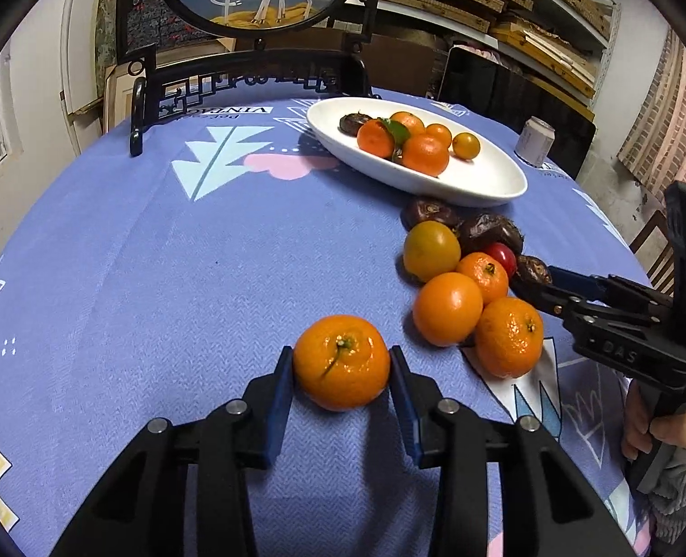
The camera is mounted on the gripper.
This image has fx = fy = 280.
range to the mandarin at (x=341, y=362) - 98 millimetres.
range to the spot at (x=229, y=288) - 148 millimetres.
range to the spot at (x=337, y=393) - 96 millimetres.
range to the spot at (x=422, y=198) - 202 millimetres.
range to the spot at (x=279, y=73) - 339 millimetres.
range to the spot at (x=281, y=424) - 81 millimetres.
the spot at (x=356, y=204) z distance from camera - 214 millimetres.
